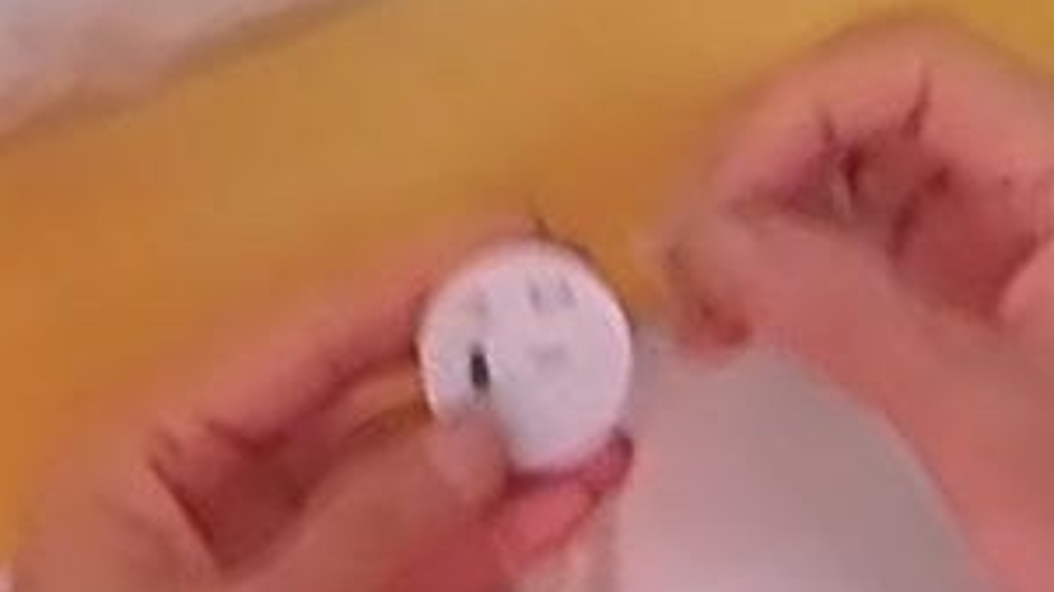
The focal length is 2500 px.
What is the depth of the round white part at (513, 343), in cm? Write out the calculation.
Edge pixels: (529, 239), (528, 476)
Real size ≈ 3.7 cm
Size in pixels = √((529 − 528)² + (476 − 239)²) = 237 px
Distance = focal length × real size / size in pixels = 2500 × 3.7 / 237 = 39.0 cm
